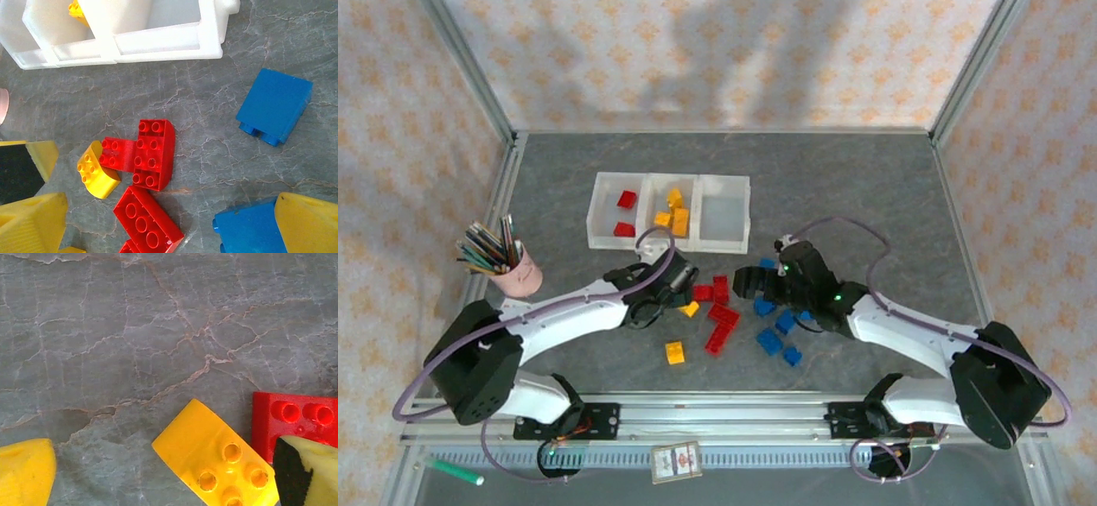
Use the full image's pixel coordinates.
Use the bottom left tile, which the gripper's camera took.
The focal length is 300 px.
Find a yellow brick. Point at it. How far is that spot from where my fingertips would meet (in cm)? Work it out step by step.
Where the fingertips would meet: at (160, 453), depth: about 9.4 cm
Yellow brick: at (214, 471), depth: about 13.0 cm
Forward = object depth - fingertip depth = 13.0 - 9.4 = 3.6 cm
Right of the fingertips: about 2.4 cm
Down from the fingertips: about 2.2 cm
Distance = sqrt(forward^2 + right^2 + down^2) = sqrt(3.6^2 + 2.4^2 + 2.2^2) = 4.9 cm
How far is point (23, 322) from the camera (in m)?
0.151
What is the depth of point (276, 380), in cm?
15.9
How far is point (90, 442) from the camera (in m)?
0.147
